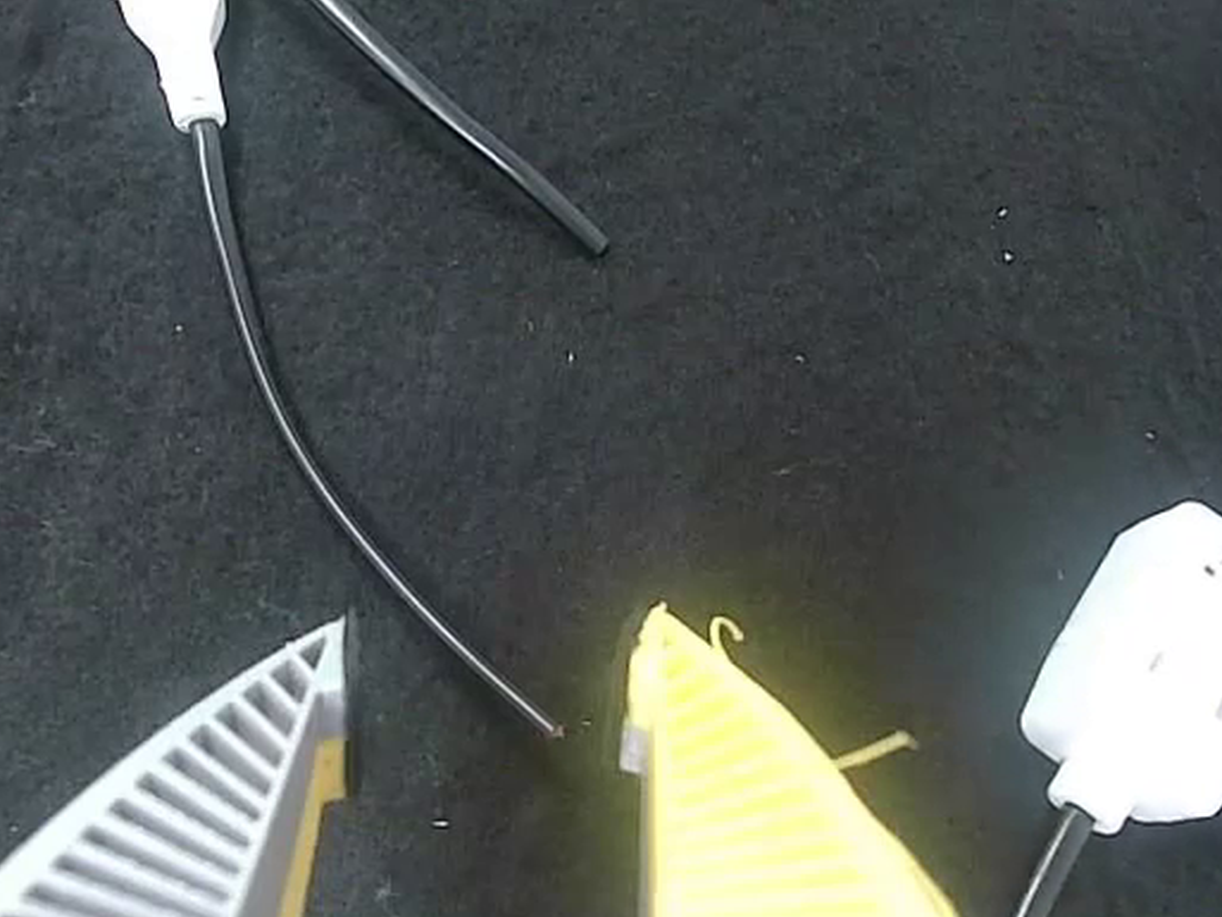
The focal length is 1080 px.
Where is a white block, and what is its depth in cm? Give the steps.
Pixel: (1151, 658)
Edge pixels: (1138, 522), (1138, 822)
Size in the image = 822 - 522 = 300 px
Actual size ~ 5.2 cm
Depth = focal length * actual size / size in the image = 1080 * 5.2 / 300 = 18.7 cm
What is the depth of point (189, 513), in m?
0.17
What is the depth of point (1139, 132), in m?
0.23
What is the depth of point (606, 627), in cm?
18.0
